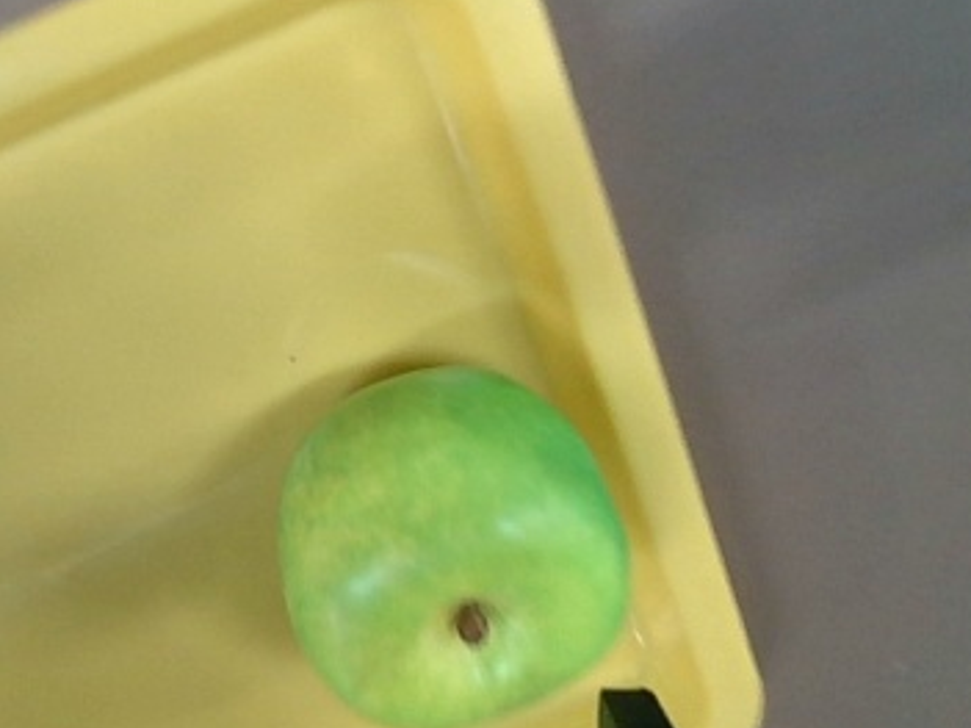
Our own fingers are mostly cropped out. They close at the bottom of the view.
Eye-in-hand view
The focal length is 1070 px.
<question>Could you tell me how far to the left or right the small round green apple is from the fingers, in mm? Tell me briefly.</question>
<answer>Should be 32 mm to the right.</answer>
<question>What forward advance puts the fingertips level with the small round green apple, in mm? Tell me briefly.</question>
<answer>59 mm along the approach axis.</answer>
